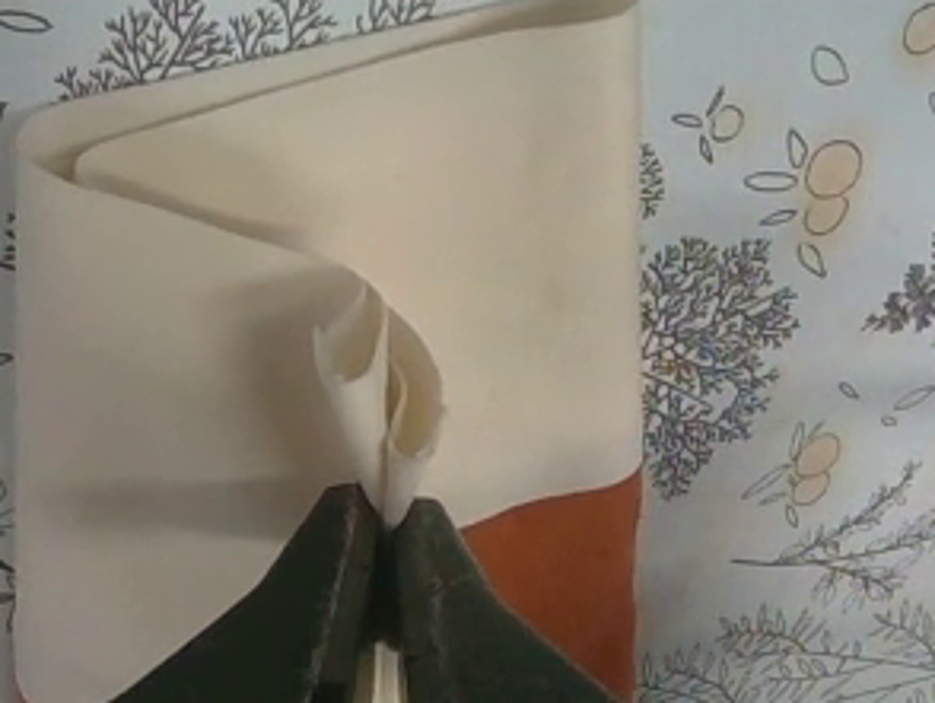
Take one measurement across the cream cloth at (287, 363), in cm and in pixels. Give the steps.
True size ≈ 8.7 cm
Edge pixels: (19, 424), (637, 286)
Apparent size = sqrt((637 - 19)^2 + (424 - 286)^2) = 633 px
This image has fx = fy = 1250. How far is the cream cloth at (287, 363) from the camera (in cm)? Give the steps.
Depth = focal length * true size / apparent size = 1250 * 8.7 / 633 = 17.2 cm
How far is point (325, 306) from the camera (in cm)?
15.6
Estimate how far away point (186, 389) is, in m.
0.155
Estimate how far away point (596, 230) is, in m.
0.173
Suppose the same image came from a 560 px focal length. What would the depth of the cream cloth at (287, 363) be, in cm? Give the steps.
Depth = focal length * true size / apparent size = 560 * 8.7 / 633 = 7.7 cm
